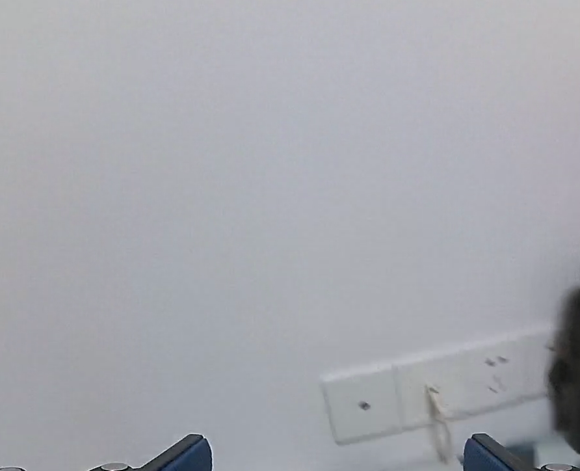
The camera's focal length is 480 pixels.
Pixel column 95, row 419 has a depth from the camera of 0.570 m.
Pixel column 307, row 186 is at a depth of 0.511 m.
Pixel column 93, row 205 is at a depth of 0.519 m.
